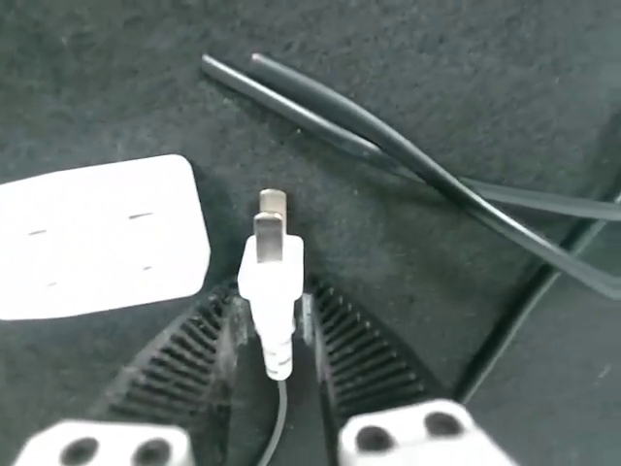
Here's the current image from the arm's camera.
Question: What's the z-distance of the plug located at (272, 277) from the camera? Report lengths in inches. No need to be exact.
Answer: The plug located at (272, 277) sits about 4 in away.

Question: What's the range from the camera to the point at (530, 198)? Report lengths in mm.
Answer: It's roughly 115 mm from the lens.

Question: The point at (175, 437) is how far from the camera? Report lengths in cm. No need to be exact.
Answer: Maybe 7 cm.

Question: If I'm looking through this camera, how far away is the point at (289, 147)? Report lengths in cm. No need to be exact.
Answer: Estimated at 11 cm.

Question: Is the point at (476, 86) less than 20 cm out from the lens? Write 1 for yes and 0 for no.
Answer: 1

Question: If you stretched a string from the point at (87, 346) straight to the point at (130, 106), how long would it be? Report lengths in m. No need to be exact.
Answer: I'd say 0.07 m.

